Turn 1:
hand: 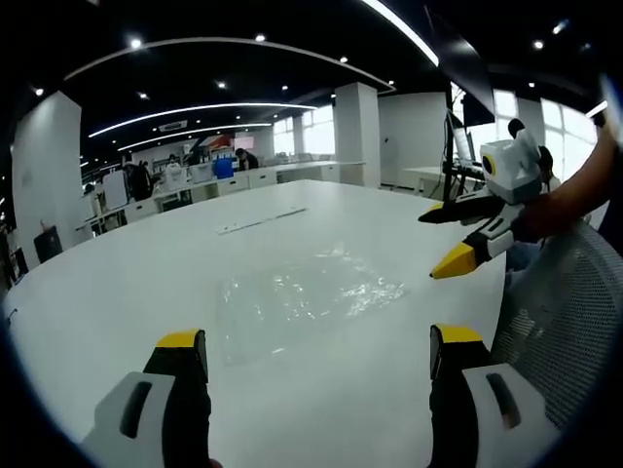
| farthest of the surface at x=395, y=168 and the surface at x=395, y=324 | the surface at x=395, y=168 |
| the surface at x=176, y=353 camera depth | 6.5 centimetres |
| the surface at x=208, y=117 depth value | 471.9 centimetres |
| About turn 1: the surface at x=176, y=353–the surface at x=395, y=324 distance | 21.3 centimetres |
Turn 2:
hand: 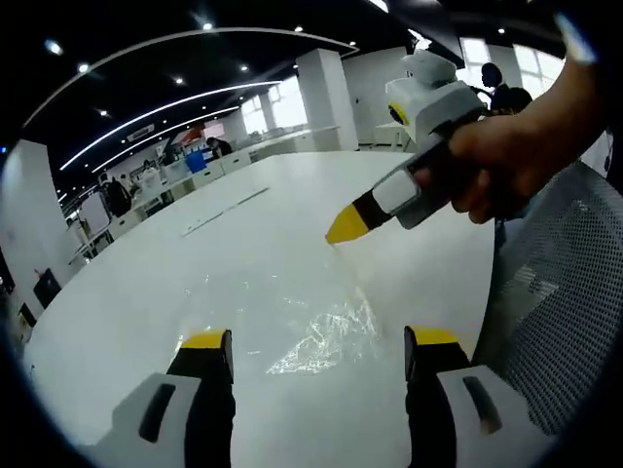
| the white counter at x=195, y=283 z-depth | 27.5 centimetres |
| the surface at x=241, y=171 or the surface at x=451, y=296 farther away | the surface at x=241, y=171 |
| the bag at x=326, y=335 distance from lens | 17.2 centimetres |
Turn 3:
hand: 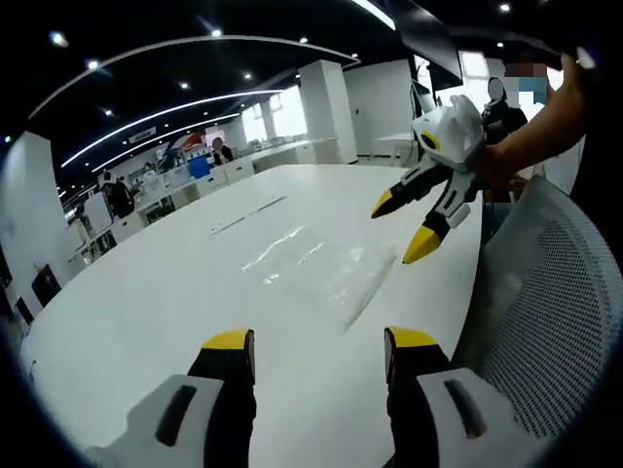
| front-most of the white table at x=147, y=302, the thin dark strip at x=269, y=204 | the white table |
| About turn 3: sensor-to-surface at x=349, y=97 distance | 404.1 centimetres |
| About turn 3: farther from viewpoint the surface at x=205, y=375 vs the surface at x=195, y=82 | the surface at x=195, y=82 |
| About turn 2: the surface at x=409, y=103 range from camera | 12.4 centimetres |
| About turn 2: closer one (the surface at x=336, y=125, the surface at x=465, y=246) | the surface at x=465, y=246 |
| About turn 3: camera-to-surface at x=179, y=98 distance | 323.7 centimetres |
